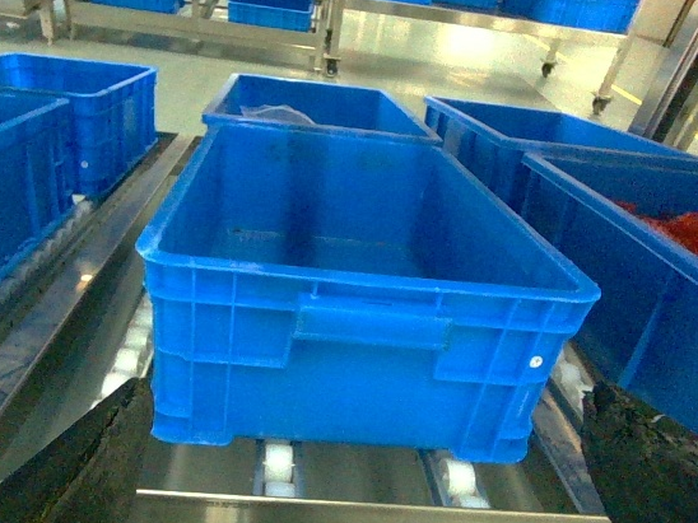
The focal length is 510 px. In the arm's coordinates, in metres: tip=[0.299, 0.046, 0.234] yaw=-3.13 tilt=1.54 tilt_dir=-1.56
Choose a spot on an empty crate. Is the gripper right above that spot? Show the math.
Empty crate: pixel (353, 292)
Going straight down, the gripper lands: below the picture
Offset right in the picture ≈ 0.038 m
Offset up in the picture ≈ 0.196 m
Picture right, in the arm's axes = (cos(yaw), sin(yaw)) = (cos(-3.13), sin(-3.13)) = (-1.000, -0.012)
Picture up, in the arm's axes = (-sin(yaw), cos(yaw)) = (0.012, -1.000)
Move = offset right * picture right + offset up * picture up = 0.038 * (-1.000, -0.012) + 0.196 * (0.012, -1.000) = (-0.036, -0.196) m
New position = tip + move = (0.299, 0.046) + (-0.036, -0.196) = (0.263, -0.150) m
Length of the move = sqrt((-0.036)^2 + (-0.196)^2) = 0.199 m
Lined up (within 0.02 m)? 0.199 >= 0.02, so no
